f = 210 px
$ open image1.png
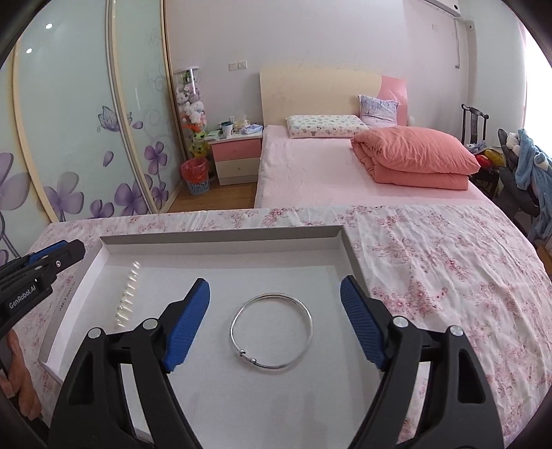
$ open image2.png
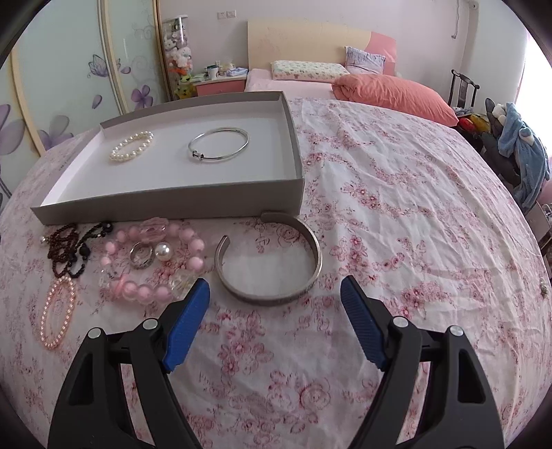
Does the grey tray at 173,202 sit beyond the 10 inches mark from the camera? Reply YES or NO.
NO.
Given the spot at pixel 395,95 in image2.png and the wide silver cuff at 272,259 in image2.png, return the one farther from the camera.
The spot at pixel 395,95 in image2.png.
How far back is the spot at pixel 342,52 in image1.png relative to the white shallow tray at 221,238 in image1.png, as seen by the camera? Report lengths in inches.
48.0 inches.
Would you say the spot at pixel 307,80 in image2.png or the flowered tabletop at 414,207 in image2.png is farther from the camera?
The spot at pixel 307,80 in image2.png.
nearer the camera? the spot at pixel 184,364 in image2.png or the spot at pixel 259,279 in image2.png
The spot at pixel 184,364 in image2.png.
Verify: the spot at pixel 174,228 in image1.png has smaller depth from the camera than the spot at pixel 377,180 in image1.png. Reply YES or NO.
YES.
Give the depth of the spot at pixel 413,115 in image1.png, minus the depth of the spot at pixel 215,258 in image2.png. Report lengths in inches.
64.5 inches.
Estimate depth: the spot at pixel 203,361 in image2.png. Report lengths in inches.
3.7 inches.
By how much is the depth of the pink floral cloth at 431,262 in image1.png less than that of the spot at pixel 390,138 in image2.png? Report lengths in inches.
1.9 inches.
